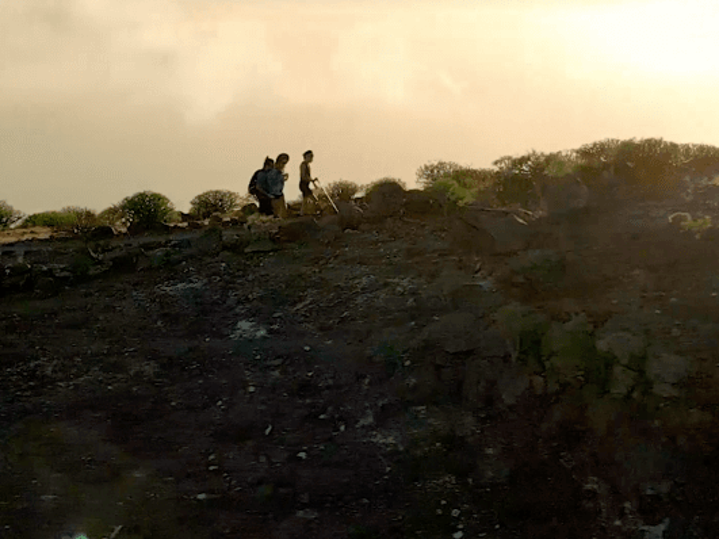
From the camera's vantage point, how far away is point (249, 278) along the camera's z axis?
62.8 ft

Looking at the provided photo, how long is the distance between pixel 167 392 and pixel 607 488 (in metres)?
5.97

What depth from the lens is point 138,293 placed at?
1925cm

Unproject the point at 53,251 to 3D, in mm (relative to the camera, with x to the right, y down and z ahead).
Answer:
(-5776, -352, 23418)

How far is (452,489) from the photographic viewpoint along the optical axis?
13066mm

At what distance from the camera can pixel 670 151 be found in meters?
22.7

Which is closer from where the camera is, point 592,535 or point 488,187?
point 592,535

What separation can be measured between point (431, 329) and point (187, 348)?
3.58 meters

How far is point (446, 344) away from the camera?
1516cm

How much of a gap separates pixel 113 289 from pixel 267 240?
2.74 meters

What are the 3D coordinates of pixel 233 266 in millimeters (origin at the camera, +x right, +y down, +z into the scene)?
(-2018, -58, 19804)

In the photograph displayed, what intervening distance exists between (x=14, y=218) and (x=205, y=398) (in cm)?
1658

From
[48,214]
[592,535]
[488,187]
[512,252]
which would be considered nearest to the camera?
[592,535]

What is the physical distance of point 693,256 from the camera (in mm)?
16863

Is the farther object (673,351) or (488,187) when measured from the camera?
(488,187)

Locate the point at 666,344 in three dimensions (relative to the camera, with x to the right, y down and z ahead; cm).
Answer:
(357, 87, 1413)

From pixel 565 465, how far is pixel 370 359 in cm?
338

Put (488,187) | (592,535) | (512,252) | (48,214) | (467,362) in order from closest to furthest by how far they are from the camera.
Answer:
(592,535)
(467,362)
(512,252)
(488,187)
(48,214)

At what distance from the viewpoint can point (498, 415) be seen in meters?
14.1

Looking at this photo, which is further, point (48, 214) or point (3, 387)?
point (48, 214)

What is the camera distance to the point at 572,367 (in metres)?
14.1

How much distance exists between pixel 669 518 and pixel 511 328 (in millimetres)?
3608

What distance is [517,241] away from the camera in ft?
59.7
